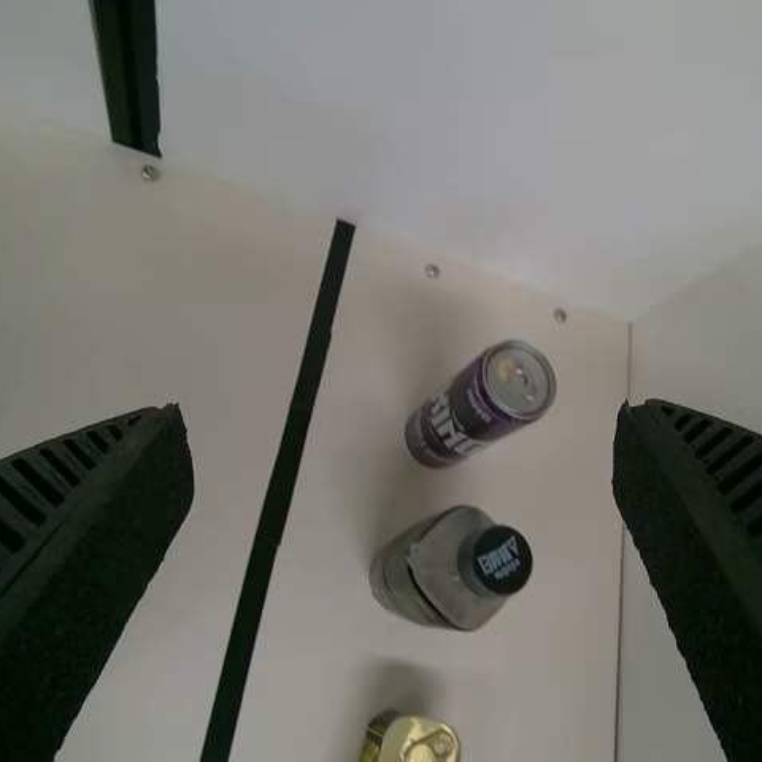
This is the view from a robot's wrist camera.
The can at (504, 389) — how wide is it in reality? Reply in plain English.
To fit around the can at (504, 389), the fingers should spread 5.2 centimeters.
